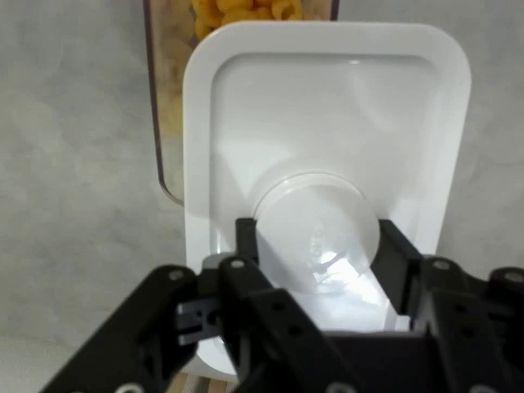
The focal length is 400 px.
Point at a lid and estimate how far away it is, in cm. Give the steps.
Position in the image: (325, 102)
Edges: (184, 172), (451, 179)
Size in pixels = sqrt((451 - 184)^2 + (179 - 172)^2) = 267 px
Physical size ≈ 11.6 cm
Depth = focal length * physical size / size in pixels = 400 * 11.6 / 267 = 17.4 cm
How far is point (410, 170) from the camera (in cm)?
17.5
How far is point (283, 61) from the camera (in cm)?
15.8
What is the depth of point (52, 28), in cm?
36.1
